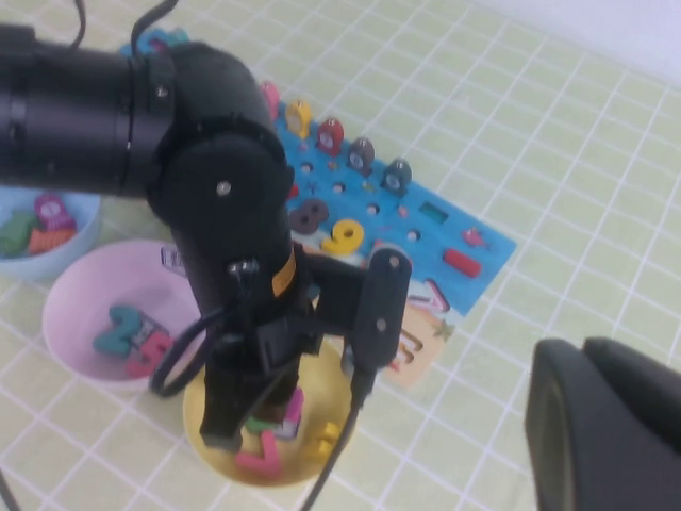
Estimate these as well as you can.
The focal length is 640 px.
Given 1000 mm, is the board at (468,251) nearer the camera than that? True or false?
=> True.
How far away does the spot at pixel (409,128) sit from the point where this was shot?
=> Roughly 649 mm.
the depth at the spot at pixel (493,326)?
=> Roughly 532 mm.
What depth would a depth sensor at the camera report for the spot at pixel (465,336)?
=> Roughly 526 mm.
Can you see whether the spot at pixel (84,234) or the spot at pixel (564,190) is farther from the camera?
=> The spot at pixel (564,190).
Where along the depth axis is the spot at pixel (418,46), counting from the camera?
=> Roughly 717 mm.
